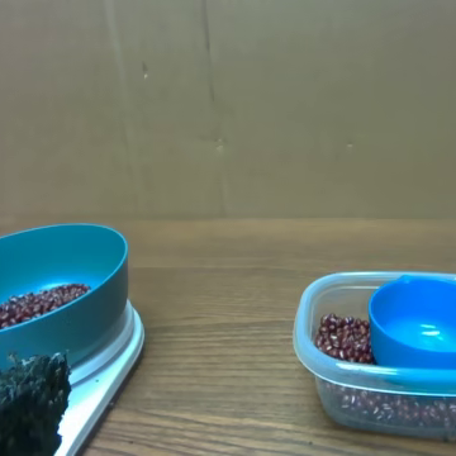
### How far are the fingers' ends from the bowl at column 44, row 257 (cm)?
37.9 centimeters.

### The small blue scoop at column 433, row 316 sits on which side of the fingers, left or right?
Right, as far as I can tell.

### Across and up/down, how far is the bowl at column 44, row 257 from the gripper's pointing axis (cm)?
To center the bowl at column 44, row 257 on the tool axis, the gripper moves 22.4 centimeters left and 12.4 centimeters down.

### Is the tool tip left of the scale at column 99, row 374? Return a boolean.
false

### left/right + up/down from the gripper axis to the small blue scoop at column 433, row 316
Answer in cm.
You'd move 12.9 centimeters right and 13.1 centimeters down.

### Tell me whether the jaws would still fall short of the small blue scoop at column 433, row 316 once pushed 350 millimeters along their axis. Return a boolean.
false

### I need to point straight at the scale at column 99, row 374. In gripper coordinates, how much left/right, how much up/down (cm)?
Move the gripper 13.9 centimeters left and 17.2 centimeters down.

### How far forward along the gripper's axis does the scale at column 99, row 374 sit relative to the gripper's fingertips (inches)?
Approximately 6.9 inches.

